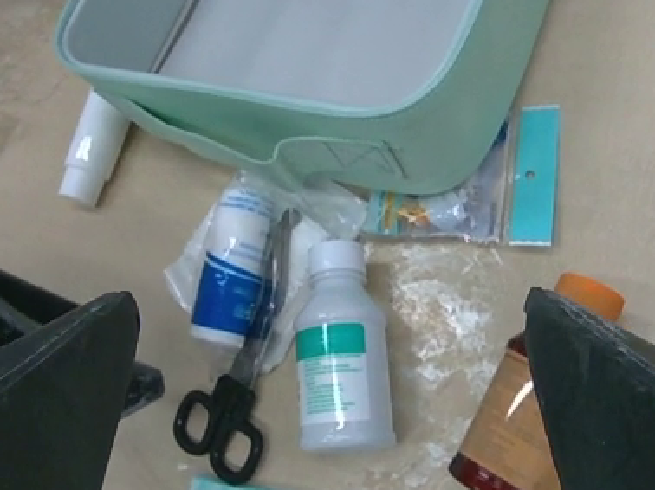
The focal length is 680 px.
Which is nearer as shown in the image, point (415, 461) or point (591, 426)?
point (591, 426)

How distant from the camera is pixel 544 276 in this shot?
1.070 ft

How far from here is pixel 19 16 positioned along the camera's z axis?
0.581 metres

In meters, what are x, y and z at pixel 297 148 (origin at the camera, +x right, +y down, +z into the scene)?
(-0.014, -0.046, 0.324)

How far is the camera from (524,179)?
1.114 feet

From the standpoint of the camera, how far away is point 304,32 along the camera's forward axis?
1.385ft

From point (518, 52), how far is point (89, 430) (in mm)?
281

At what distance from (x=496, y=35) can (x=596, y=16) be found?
9.0 cm

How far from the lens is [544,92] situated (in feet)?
1.162

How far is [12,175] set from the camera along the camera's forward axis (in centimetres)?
51.7

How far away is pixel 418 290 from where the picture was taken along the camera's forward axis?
35.1cm

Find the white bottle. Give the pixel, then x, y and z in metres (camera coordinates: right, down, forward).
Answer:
(340, 354), at (0.006, 0.049, 0.311)

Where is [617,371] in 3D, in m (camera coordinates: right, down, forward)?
(0.043, 0.019, 0.101)

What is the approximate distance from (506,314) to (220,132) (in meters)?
0.169

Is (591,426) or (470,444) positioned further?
(470,444)

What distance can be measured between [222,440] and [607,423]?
287mm

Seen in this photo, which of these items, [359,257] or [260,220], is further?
[260,220]

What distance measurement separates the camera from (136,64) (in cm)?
43.4
